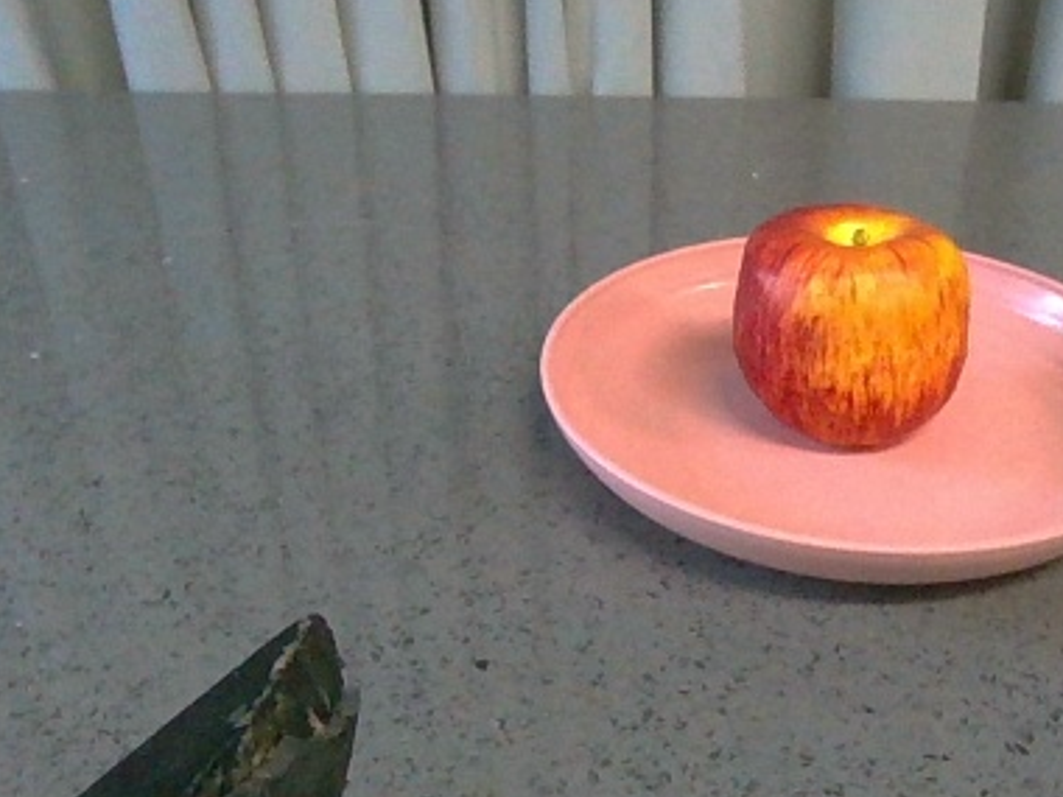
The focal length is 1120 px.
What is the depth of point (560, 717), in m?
0.253
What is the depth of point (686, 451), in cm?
34.0
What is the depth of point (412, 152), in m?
0.604
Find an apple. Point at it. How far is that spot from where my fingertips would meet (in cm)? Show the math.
Where the fingertips would meet: pixel (785, 631), depth ≈ 10.2 cm
Apple: pixel (851, 289), depth ≈ 30.8 cm
Ahead = object depth − fingertip depth = 30.8 − 10.2 = 20.6 cm
Right of the fingertips ≈ 3.6 cm
Down from the fingertips ≈ -5.1 cm
Distance = √(ahead² + right² + down²) = √(20.6² + 3.6² + (-5.1)²) = 21.5 cm
